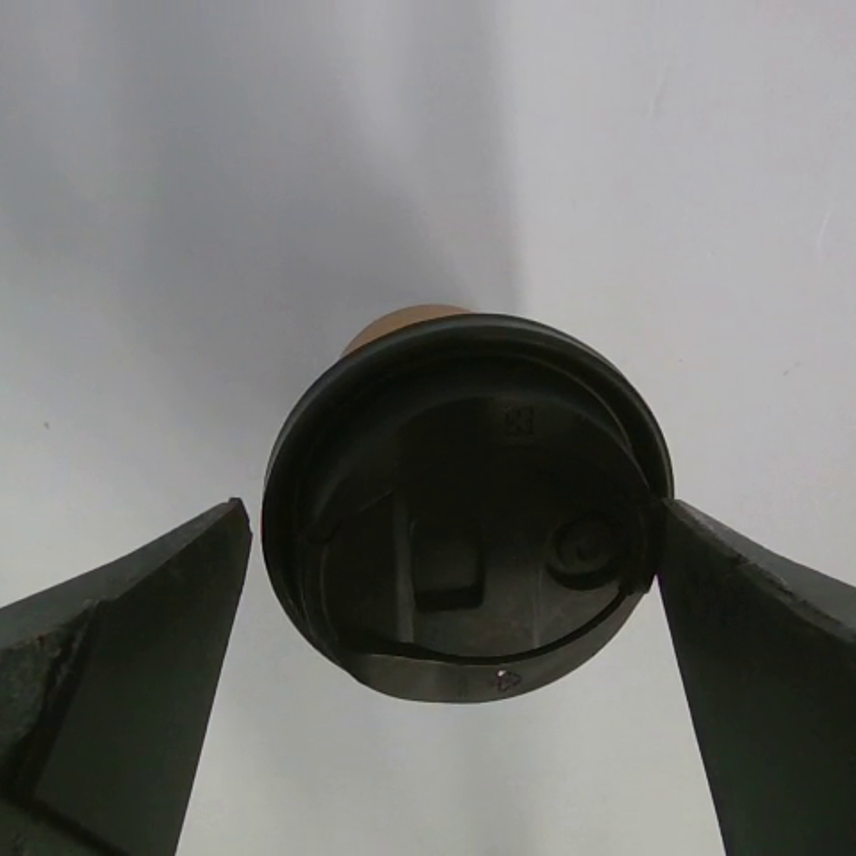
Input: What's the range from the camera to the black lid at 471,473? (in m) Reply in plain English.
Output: The distance from the camera to the black lid at 471,473 is 0.133 metres.
